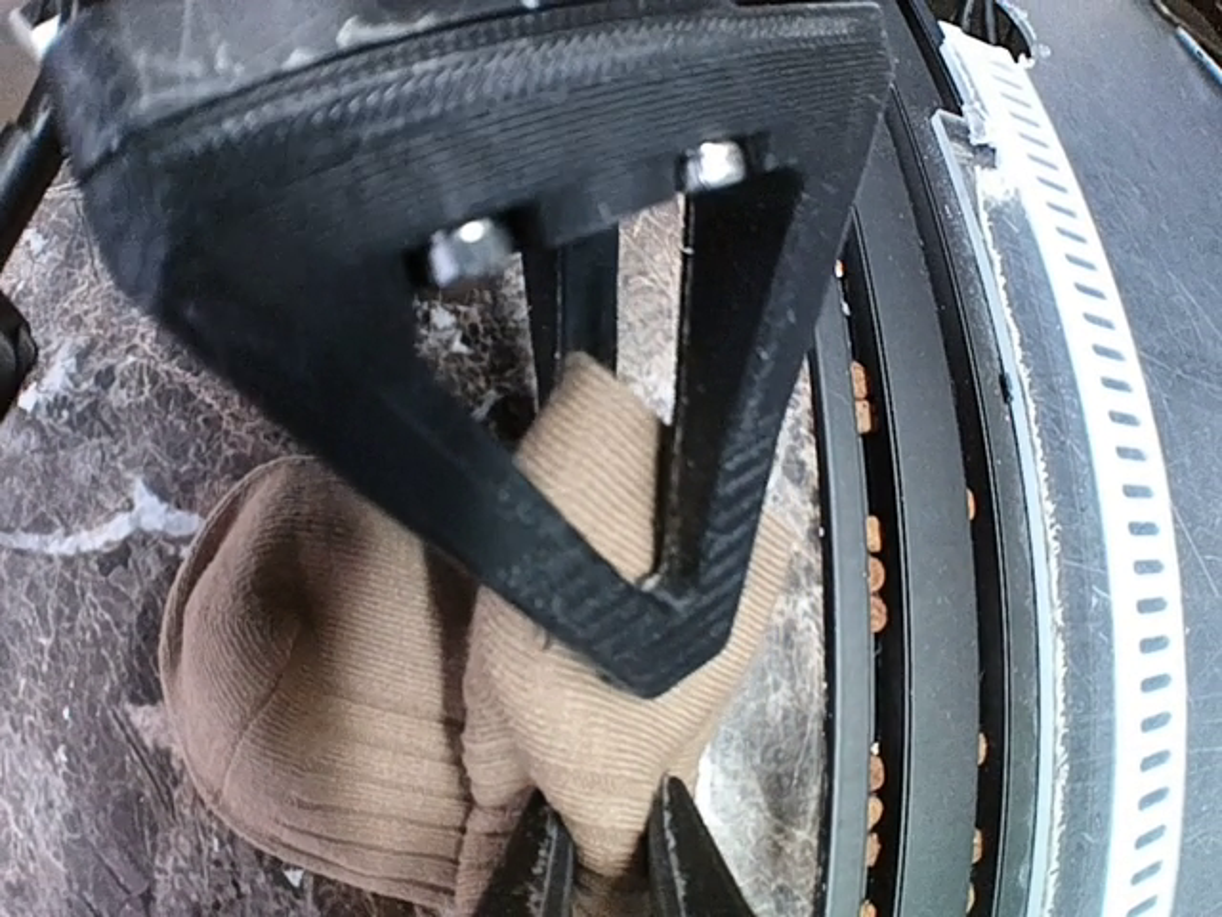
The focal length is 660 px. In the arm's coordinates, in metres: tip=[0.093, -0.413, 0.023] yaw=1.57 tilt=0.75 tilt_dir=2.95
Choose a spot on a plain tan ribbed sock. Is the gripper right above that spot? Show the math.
Plain tan ribbed sock: at (548, 726)
Spot straight below the gripper: (609, 808)
Offset right in the image ≈ -0.011 m
Offset up in the image ≈ 0.016 m
Image right, in the arm's axes = (cos(yaw), sin(yaw)) = (cos(1.57), sin(1.57)) = (0.001, 1.000)
Image up, in the arm's axes = (-sin(yaw), cos(yaw)) = (-1.000, 0.001)
Move = offset right · image right + offset up · image up = -0.011 · (0.001, 1.000) + 0.016 · (-1.000, 0.001) = (-0.016, -0.011) m
Target = tip + move = (0.093, -0.413) + (-0.016, -0.011) = (0.077, -0.424) m
Length of the move = √((-0.016)² + (-0.011)²) = 0.019 m
Lined up (within 0.02 m)? 0.019 < 0.02, so yes
